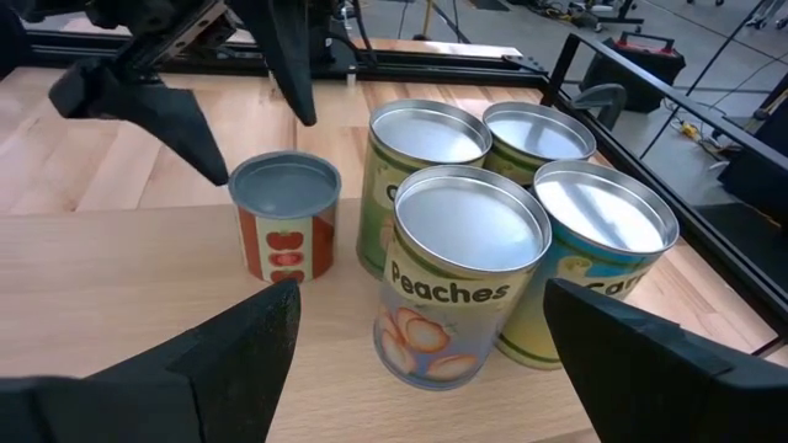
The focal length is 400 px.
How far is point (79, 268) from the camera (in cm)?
23.8
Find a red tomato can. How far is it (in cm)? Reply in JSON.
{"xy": [286, 214], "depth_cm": 22.2}
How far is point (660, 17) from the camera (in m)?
4.339
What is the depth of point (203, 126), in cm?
24.9
